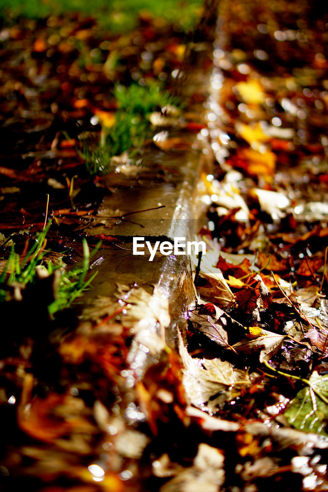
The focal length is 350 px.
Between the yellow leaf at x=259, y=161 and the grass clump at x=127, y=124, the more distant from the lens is the yellow leaf.
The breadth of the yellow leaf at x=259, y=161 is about 9 cm.
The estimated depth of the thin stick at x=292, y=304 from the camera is 50 cm.
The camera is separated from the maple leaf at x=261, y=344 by 44 cm.
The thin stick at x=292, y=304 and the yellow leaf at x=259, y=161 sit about 48 cm from each other.
